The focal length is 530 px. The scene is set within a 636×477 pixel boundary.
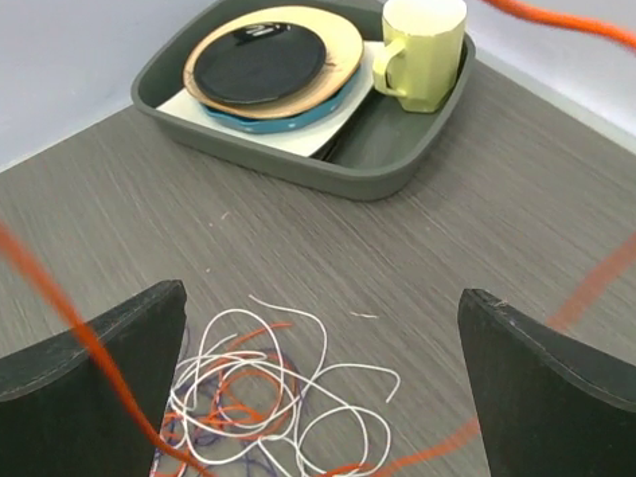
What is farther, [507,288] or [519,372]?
[507,288]

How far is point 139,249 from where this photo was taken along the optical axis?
53.6 centimetres

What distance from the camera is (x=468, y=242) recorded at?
0.490 meters

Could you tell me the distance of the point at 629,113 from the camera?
547mm

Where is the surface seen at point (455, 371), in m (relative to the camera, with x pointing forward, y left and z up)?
(0.421, -0.110, -0.107)

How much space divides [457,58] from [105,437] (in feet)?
1.735

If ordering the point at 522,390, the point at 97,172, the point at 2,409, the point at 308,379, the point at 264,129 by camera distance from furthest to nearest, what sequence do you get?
the point at 97,172
the point at 264,129
the point at 308,379
the point at 522,390
the point at 2,409

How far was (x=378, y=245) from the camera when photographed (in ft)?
1.646

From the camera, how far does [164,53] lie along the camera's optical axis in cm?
62.7

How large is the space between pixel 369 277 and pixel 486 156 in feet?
0.623

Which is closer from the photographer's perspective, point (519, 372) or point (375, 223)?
point (519, 372)

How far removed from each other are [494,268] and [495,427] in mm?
373

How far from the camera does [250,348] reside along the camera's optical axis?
457 millimetres

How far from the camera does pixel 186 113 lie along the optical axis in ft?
1.930

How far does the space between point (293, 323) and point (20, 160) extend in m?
0.465

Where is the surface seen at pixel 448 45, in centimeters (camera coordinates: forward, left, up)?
(51.2, -12.8, 19.0)

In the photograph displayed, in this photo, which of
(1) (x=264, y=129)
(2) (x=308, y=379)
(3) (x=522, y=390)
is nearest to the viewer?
(3) (x=522, y=390)

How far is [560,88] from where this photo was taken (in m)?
0.601

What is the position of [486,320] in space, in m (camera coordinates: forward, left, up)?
(0.124, -0.040, -0.019)

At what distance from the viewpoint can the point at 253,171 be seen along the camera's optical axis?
0.578m

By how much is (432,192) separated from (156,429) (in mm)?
441

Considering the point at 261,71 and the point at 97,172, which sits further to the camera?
the point at 97,172

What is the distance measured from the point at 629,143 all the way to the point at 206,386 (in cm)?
48.5
